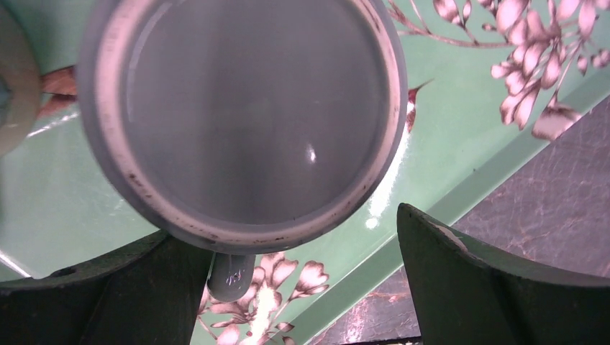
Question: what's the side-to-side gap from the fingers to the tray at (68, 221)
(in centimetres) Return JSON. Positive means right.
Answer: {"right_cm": -12.7}

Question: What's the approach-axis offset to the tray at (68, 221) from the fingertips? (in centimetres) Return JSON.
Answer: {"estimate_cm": 0.5}

